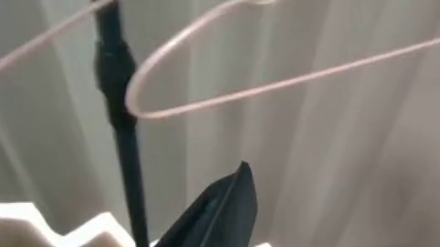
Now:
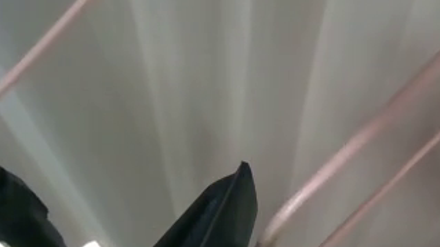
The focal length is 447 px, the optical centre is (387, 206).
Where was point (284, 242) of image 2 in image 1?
[276, 231]
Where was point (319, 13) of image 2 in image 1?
[328, 2]
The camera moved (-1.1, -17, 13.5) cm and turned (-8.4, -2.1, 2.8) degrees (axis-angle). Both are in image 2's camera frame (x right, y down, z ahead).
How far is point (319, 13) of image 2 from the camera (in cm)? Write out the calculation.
Match in image 1: (328, 2)
Lens distortion: small
Corrected for the turn = (328, 2) rotated by (8.4, 2.1, -2.8) degrees = (328, -79)
Disparity in y = -79 - 13 = -92 px
Pixels from centre = -79 - 206 = -285 px
Depth = (focal length · move down - pixels from centre · move ahead) / disparity = (447 · (-17) - (-285) · 13.5) / (-92) = (-7599 - (-3847.5)) / (-92) = -3751.5 / (-92) = 40.8 cm
